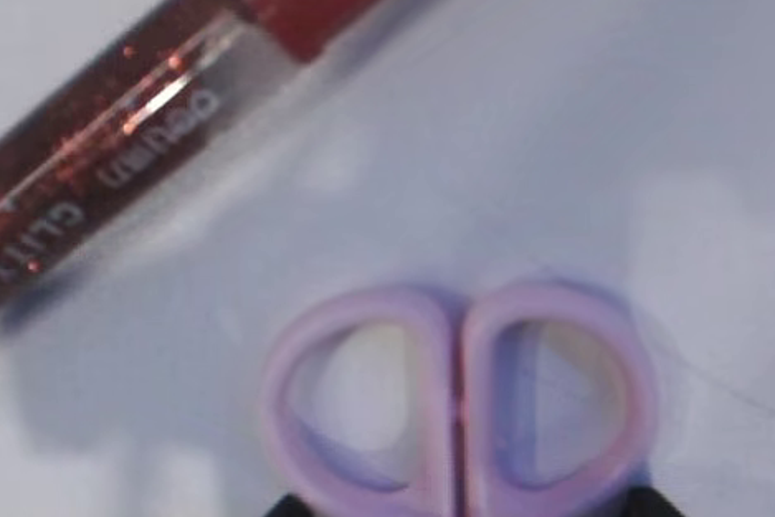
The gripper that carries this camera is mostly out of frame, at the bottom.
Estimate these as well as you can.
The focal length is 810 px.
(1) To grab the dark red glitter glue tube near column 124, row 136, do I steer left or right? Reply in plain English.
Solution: Relative to the end effector, the dark red glitter glue tube near column 124, row 136 falls on the left.
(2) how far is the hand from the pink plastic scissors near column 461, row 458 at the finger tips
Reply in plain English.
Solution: From the end effector fingertips to the pink plastic scissors near column 461, row 458 it is 0.013 metres.
